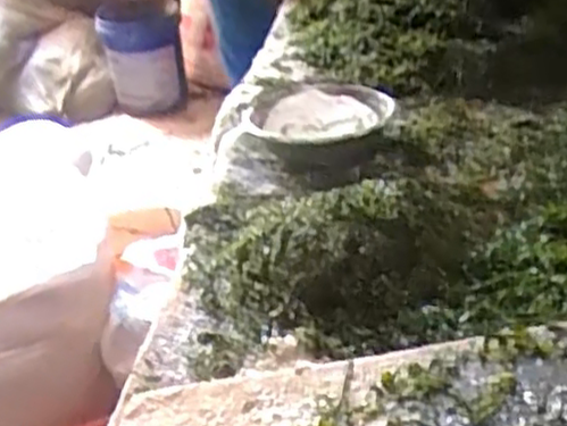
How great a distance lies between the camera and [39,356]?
1.385 m

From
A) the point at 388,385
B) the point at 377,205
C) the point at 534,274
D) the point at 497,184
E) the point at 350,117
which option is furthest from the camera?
the point at 350,117

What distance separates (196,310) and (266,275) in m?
0.084

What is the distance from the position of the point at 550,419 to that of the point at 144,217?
57.36 inches

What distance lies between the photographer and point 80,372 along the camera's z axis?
1363mm

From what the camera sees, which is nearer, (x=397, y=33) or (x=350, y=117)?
(x=350, y=117)

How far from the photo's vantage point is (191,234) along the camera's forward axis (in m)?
1.013

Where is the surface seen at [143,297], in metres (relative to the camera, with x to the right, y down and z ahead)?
(-0.250, 0.151, 1.480)

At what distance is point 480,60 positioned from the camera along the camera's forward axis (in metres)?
1.296

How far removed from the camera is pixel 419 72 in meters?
1.245

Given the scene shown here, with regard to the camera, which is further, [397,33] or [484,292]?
[397,33]

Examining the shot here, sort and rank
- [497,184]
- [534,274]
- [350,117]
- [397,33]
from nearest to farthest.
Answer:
[534,274] → [497,184] → [350,117] → [397,33]

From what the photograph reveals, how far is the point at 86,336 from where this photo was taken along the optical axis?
53.80 inches

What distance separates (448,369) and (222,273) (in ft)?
1.215

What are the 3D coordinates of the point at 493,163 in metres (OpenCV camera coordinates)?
(0.265, -0.063, 1.030)

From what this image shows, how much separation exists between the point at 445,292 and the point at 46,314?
819 millimetres

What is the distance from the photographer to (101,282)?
138.4 cm

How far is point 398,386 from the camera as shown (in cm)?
57.4

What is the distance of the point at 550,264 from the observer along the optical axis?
76.6 centimetres

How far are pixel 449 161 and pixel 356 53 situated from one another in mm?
383

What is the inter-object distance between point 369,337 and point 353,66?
24.13 inches

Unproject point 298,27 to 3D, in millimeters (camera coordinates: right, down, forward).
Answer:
(30, -364, 1627)

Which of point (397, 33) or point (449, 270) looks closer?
point (449, 270)
